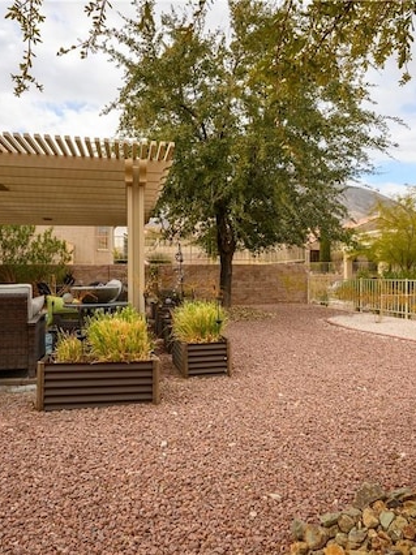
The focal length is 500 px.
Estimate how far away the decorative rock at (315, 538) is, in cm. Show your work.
Endpoints: (314, 523), (314, 549)
Real size: about 11.9 cm
Size in pixels = 549 - 523 = 26 px
Distance = focal length * real size / size in pixels = 500 * 11.9 / 26 = 228.8 cm
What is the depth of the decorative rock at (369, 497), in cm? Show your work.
Endpoints: (353, 504), (385, 488)
Real size: about 19.1 cm
Size in pixels = sqrt((385 - 353)^2 + (504 - 488)^2) = 36 px
Distance = focal length * real size / size in pixels = 500 * 19.1 / 36 = 265.3 cm
